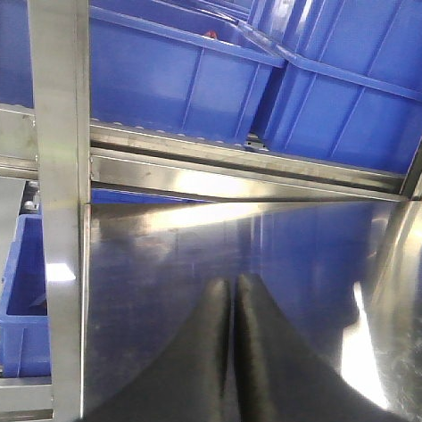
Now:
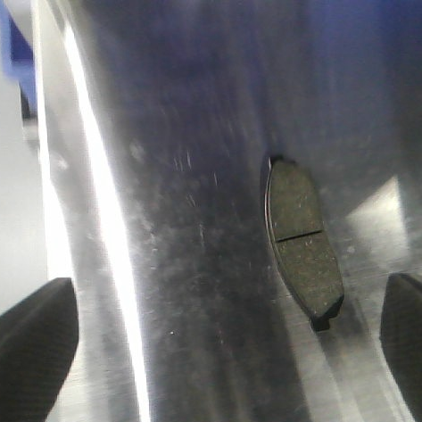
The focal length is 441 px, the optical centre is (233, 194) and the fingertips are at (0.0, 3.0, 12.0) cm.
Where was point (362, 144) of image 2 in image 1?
[282, 327]
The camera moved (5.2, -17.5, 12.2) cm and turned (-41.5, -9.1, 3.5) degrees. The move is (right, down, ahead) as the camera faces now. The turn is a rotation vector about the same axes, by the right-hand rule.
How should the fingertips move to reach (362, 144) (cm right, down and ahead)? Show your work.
Match in image 1: (282, 327)
Lens distortion: small
With the camera's turn undone = (282, 327) rotated by (41.5, 9.1, -3.5) degrees = (361, -17)
Disparity in y = -17 − 144 = -161 px
Pixels from centre = -17 − 194 = -211 px
Depth = (focal length × move down − pixels from centre × move ahead) ÷ disparity = (441 × (-17.5) − (-211) × 12.2) ÷ (-161) = (-7717.5 − (-2574.2)) ÷ (-161) = -5143.3 ÷ (-161) = 31.9 cm
Right of the camera = (x − centre x) × depth ÷ focal length = (362 − 233) × 31.9 ÷ 441 = 9.3 cm
Down from the camera = (y − centre y) × depth ÷ focal length = (144 − 194) × 31.9 ÷ 441 = -3.6 cm
Offset = (right, down, depth) − fingertips = (9.3, -3.6, 31.9) − (0.0, 3.0, 12.0) = (9.3, -6.6, 19.9) cm
If I closed now, would that point be between the fingertips? no
